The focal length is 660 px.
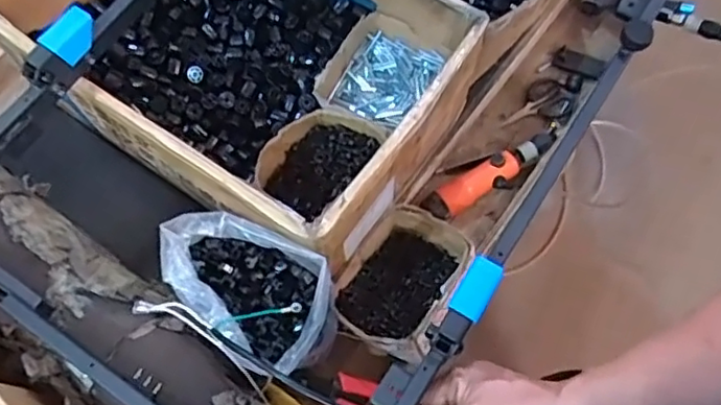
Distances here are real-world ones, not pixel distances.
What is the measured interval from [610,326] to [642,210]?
30.6 cm

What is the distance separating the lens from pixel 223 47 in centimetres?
91.1

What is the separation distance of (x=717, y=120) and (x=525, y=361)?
0.694m

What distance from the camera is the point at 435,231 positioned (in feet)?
2.657

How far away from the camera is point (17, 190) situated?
67.7 cm

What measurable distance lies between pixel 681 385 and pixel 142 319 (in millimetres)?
470

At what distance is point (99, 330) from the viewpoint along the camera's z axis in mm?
604

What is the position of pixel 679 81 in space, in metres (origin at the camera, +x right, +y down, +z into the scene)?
(0.596, -0.225, 1.229)

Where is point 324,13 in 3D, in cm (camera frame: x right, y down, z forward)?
(-4.9, -25.7, 89.2)

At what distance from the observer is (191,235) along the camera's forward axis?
677 millimetres

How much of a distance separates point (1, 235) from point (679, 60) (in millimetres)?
1107

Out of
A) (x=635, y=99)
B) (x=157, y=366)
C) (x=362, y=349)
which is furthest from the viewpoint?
(x=635, y=99)

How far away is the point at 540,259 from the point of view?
1.533 meters

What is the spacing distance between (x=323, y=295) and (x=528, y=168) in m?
0.381

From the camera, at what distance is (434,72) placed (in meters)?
0.854

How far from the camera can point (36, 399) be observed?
607mm

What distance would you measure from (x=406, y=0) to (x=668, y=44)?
580mm

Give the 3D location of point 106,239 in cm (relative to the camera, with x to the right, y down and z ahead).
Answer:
(-46.7, 6.8, 120.8)

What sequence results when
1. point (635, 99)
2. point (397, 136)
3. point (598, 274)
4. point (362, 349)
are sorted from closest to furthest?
point (397, 136) → point (362, 349) → point (635, 99) → point (598, 274)

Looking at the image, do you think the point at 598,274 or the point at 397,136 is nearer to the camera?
the point at 397,136

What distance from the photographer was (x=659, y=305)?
156.8 cm

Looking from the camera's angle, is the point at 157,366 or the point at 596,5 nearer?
the point at 157,366

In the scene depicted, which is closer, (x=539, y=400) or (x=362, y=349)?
(x=539, y=400)
